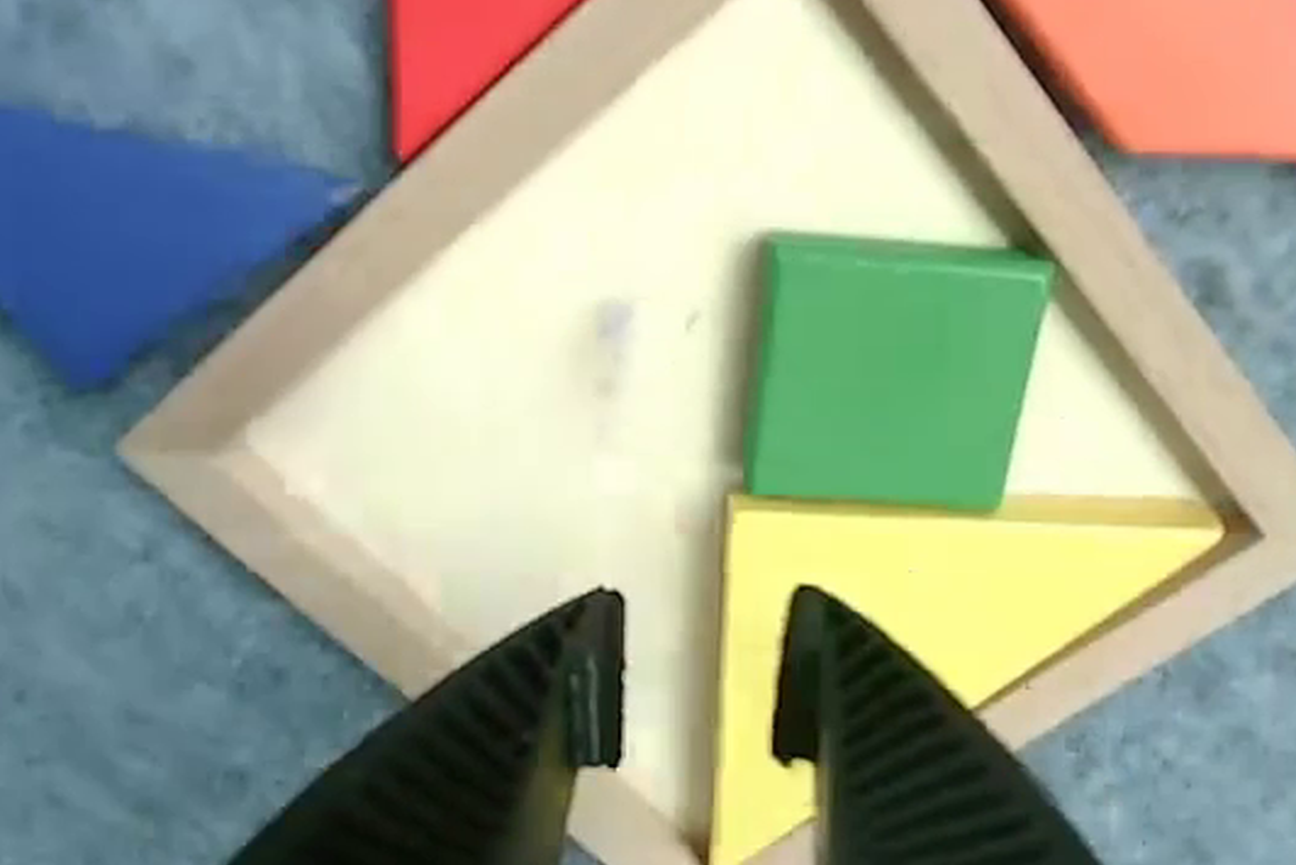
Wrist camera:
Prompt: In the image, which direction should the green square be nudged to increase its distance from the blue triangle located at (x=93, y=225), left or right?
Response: right

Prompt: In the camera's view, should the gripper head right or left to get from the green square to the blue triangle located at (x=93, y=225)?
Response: left

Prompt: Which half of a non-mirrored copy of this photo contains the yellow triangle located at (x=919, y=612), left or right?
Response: right

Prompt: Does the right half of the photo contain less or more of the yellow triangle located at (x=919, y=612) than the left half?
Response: more

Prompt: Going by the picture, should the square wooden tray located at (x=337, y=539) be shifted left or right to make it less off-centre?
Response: right

